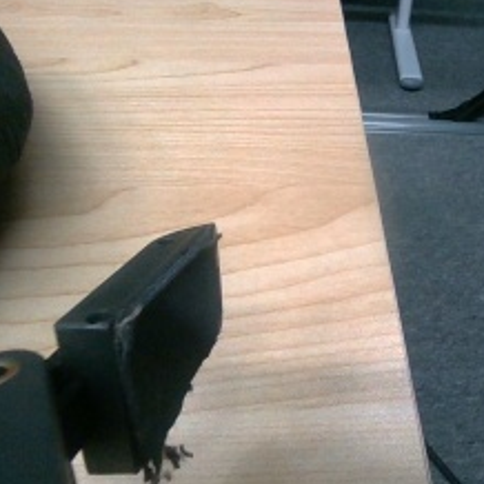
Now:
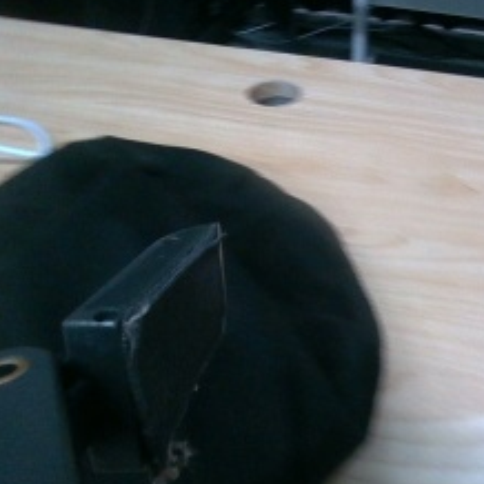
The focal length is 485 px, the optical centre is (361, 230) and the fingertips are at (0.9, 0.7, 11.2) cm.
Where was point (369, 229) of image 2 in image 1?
[88, 57]
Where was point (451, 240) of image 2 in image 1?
[201, 57]
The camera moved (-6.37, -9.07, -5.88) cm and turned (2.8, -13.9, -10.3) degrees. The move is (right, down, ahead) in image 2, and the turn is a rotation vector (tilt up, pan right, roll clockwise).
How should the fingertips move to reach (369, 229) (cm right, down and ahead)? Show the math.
Match in image 1: (88, 57)
Lens distortion: small
Without the rotation = (88, 57) rotated by (-2.8, 13.9, 10.3) degrees = (258, 66)
Parallax in y = 66 - 229 = -163 px
Pixels from centre = 66 - 230 = -164 px
Depth = (focal length * move down - pixels from centre * move ahead) / parallax = (485 * (-9.07) - (-164) * (-5.88)) / (-163) = (-4398.95 - 964.32) / (-163) = -5363.27 / (-163) = 32.9 cm
Right of the camera = (x - centre x) * depth / focal length = (369 - 361) * 32.9 / 485 = 0.5 cm
Down from the camera = (y - centre y) * depth / focal length = (229 - 230) * 32.9 / 485 = -0.1 cm
Offset = (right, down, depth) - fingertips = (0.5, -0.1, 32.9) - (0.9, 0.7, 11.2) = (-0.4, -0.8, 21.7) cm
Between the fingers? no
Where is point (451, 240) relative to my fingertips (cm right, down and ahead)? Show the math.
Match in image 1: (201, 57)
Lens distortion: small
Without the rotation = (201, 57) rotated by (-2.8, 13.9, 10.3) degrees = (354, 76)
Parallax in y = 76 - 240 = -164 px
Pixels from centre = 76 - 230 = -154 px
Depth = (focal length * move down - pixels from centre * move ahead) / parallax = (485 * (-9.07) - (-154) * (-5.88)) / (-164) = (-4398.95 - 905.52) / (-164) = -5304.47 / (-164) = 32.3 cm
Right of the camera = (x - centre x) * depth / focal length = (451 - 361) * 32.3 / 485 = 6.0 cm
Down from the camera = (y - centre y) * depth / focal length = (240 - 230) * 32.3 / 485 = 0.7 cm
Offset = (right, down, depth) - fingertips = (6.0, 0.7, 32.3) - (0.9, 0.7, 11.2) = (5.1, 0.0, 21.1) cm
Between the fingers? no
